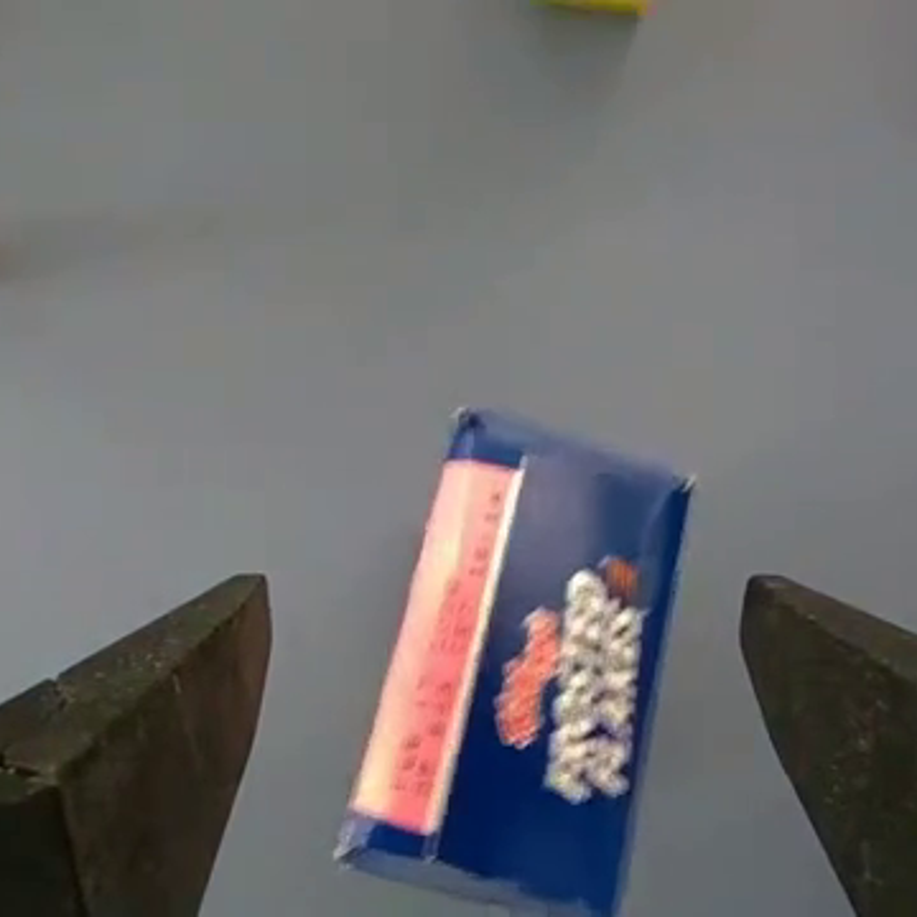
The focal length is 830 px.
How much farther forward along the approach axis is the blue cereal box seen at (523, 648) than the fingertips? ~0.013 m
